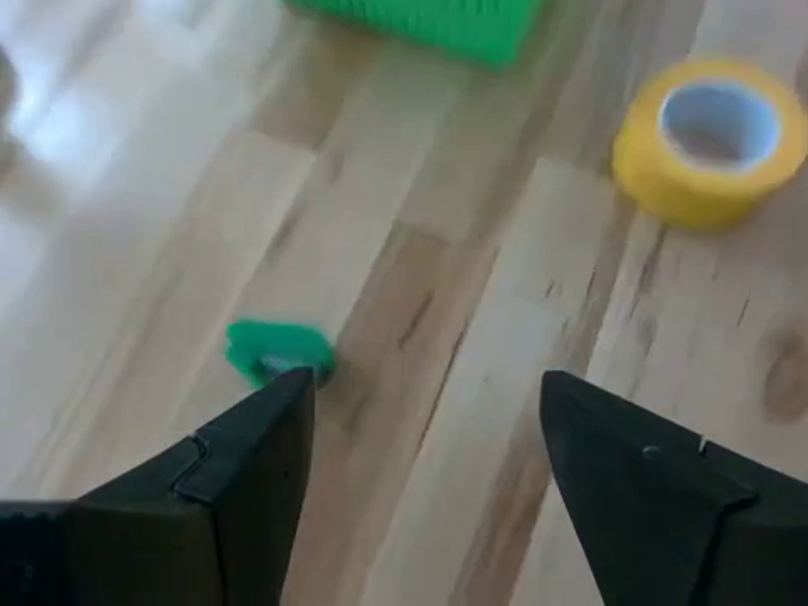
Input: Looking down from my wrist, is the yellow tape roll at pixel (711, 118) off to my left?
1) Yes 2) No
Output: 2
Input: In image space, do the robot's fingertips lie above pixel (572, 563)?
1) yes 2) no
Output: 1
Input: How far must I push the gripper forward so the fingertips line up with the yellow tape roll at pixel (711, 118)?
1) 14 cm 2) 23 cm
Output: 1
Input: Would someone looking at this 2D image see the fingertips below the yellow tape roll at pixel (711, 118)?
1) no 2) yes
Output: 2
